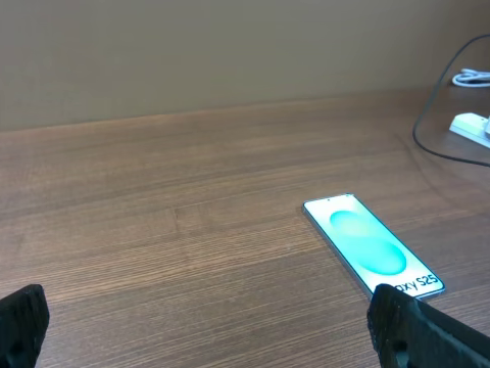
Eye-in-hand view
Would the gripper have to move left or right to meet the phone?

From what I can see, right.

